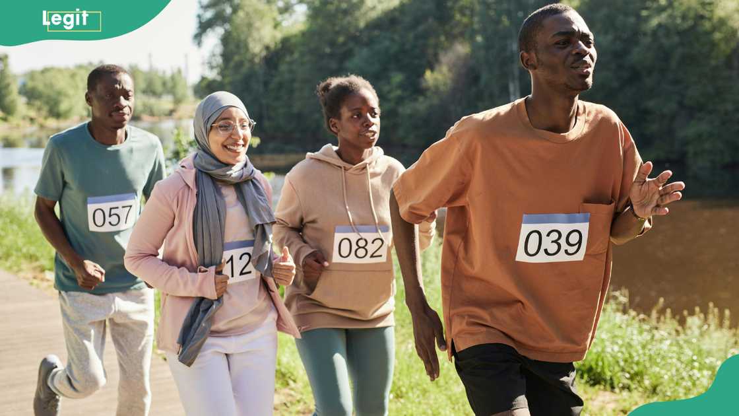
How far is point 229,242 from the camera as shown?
10.8ft

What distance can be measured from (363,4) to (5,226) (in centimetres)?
5198

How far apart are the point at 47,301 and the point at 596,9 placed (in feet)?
124

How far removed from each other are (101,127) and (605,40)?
37.8 metres

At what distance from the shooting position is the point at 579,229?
280cm

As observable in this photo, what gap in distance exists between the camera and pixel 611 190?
9.53 feet

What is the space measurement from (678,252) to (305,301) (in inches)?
657

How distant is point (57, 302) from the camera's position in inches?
314

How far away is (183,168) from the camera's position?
3.32 m

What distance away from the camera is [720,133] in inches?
1388

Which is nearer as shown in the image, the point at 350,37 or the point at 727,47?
the point at 727,47

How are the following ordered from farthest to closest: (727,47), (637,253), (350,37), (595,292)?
(350,37), (727,47), (637,253), (595,292)

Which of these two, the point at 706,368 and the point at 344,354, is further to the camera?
the point at 706,368

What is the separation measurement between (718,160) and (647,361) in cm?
3106

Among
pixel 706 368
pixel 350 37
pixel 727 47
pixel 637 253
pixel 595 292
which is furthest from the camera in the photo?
pixel 350 37

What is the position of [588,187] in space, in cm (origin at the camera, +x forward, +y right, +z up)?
(283, 75, 7)

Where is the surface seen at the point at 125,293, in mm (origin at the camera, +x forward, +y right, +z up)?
(4113, -1212, -424)

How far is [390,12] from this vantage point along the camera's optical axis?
6056cm

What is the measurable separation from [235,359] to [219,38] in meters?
75.4

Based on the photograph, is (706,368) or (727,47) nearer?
(706,368)

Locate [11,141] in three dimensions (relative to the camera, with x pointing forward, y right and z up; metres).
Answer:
(69.31, -29.90, 5.54)

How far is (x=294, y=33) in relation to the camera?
70438mm

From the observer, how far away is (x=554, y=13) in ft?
9.13
